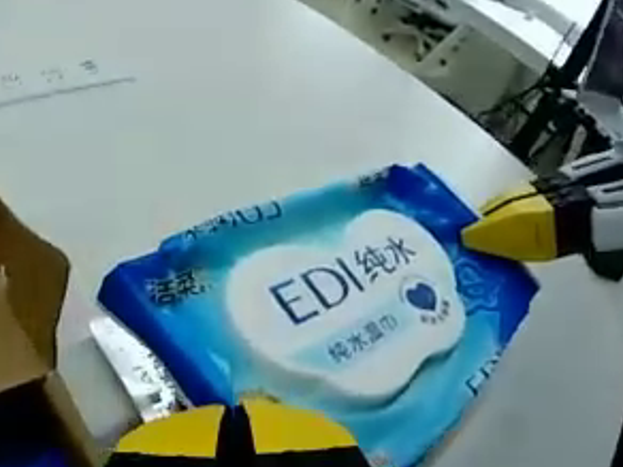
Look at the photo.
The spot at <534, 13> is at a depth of 3.700 m.
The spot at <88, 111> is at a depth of 0.342 m.
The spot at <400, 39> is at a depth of 3.375 m.
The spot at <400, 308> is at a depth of 0.172 m.
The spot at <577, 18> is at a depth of 3.484 m.
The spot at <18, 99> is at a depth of 0.319 m.
